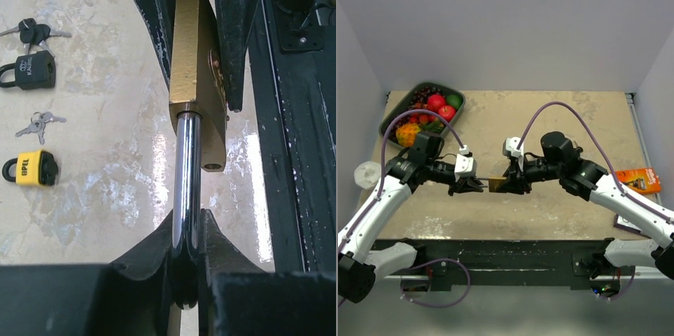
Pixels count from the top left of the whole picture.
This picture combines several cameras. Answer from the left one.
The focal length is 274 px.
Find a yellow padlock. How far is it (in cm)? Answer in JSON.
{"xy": [32, 170], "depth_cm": 34.9}
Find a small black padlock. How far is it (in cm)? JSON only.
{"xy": [32, 72], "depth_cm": 39.9}
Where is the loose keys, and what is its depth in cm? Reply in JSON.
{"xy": [39, 125], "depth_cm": 39.9}
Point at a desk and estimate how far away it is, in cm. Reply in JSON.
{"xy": [106, 203], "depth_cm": 36.4}
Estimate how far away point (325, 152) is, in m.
0.382
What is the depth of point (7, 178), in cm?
36.2
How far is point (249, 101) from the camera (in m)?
0.415
